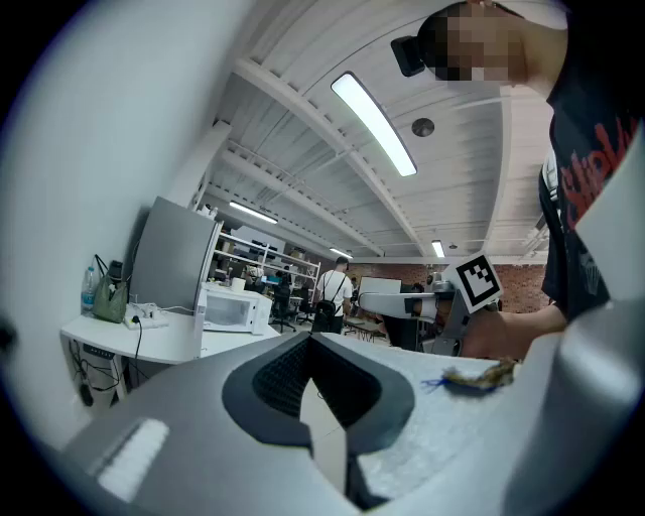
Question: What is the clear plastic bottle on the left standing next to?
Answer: A green bag

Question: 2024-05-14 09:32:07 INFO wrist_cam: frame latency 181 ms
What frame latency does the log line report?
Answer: 181 ms

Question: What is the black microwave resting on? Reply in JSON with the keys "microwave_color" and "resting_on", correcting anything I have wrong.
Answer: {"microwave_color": "white, not black", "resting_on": "a white table"}

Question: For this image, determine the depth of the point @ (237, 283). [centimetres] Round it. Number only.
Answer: 94

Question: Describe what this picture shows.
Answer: A fisheye view from a gripper in a workshop-like office, with a person in a dark shirt with red lettering close by on the right, white desks on the left, and another person standing in the background.

